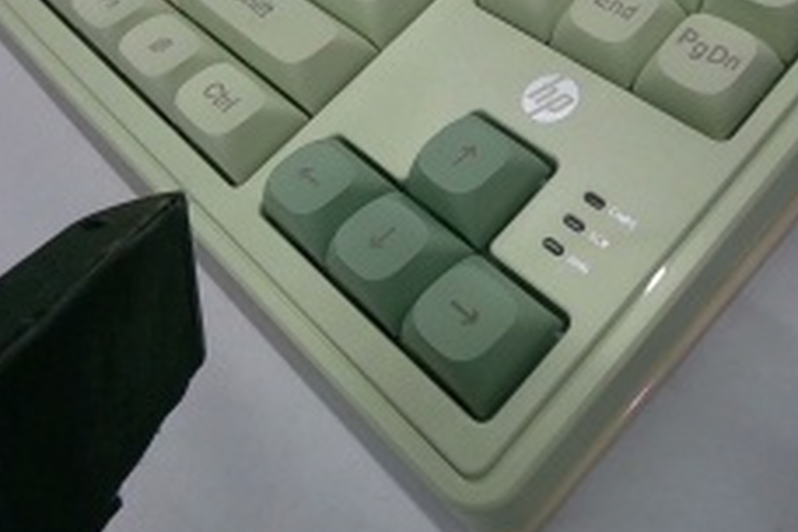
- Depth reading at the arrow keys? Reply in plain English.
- The depth is 0.118 metres.
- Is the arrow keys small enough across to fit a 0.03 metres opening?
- Yes.
